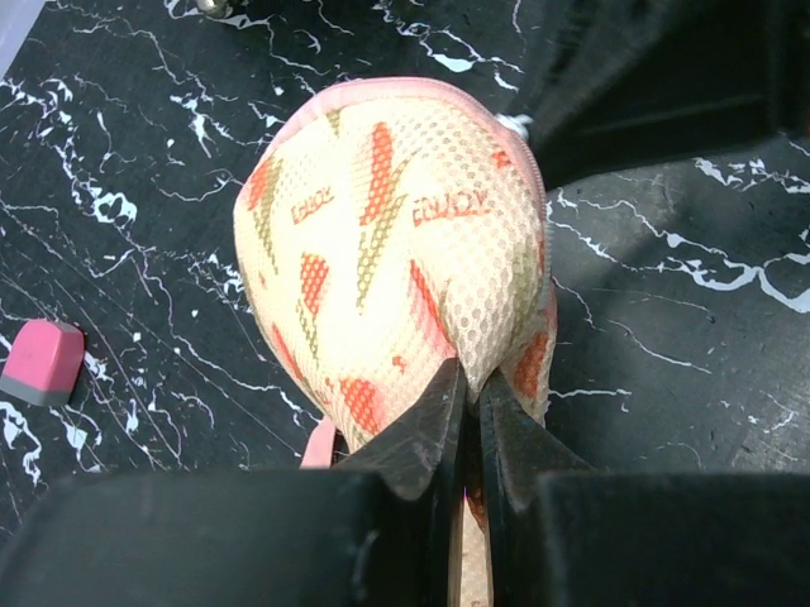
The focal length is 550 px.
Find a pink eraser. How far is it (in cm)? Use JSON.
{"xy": [42, 367], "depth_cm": 35.3}
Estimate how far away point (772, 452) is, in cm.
24.8
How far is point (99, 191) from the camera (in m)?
0.390
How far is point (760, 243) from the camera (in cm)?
26.2
